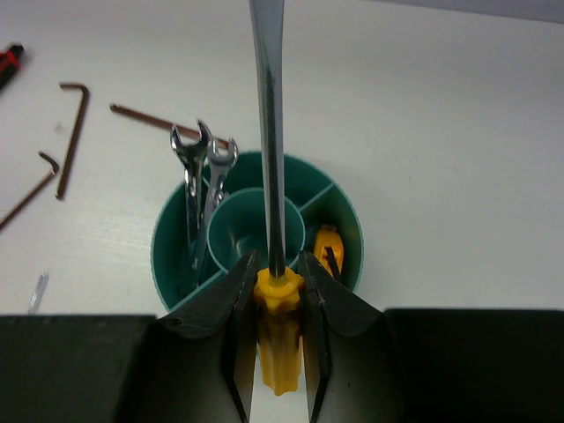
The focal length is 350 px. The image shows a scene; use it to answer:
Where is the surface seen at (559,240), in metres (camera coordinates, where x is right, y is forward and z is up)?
(0.280, 0.343, -0.030)

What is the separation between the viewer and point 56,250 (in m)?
0.330

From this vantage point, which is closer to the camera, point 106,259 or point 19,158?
point 106,259

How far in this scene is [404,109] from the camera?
0.398 m

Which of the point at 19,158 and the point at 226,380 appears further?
the point at 19,158

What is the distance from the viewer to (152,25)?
0.437 metres

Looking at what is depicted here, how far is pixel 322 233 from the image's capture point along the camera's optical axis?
0.862 ft

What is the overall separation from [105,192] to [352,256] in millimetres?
258

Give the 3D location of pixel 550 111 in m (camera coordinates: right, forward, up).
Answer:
(0.317, 0.400, 0.115)

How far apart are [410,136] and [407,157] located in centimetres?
2.8

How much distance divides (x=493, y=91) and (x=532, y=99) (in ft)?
0.150

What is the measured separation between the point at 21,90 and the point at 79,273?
239mm

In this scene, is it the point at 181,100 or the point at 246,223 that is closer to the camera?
the point at 246,223

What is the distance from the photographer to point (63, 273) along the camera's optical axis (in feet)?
1.057

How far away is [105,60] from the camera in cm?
41.6

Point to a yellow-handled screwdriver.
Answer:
[269, 132]

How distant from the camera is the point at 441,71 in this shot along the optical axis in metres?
0.419

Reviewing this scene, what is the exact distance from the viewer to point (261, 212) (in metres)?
0.253
